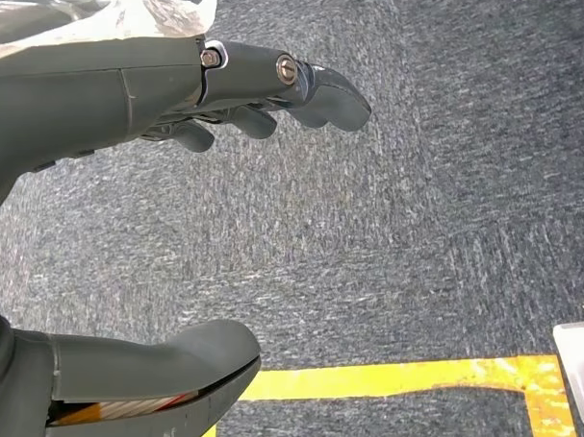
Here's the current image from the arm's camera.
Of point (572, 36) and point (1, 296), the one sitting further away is point (1, 296).
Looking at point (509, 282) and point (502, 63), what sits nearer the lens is point (509, 282).
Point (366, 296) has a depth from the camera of 66.1 centimetres.
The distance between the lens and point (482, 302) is 60.1 centimetres.
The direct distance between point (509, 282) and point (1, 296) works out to 110.3 centimetres.
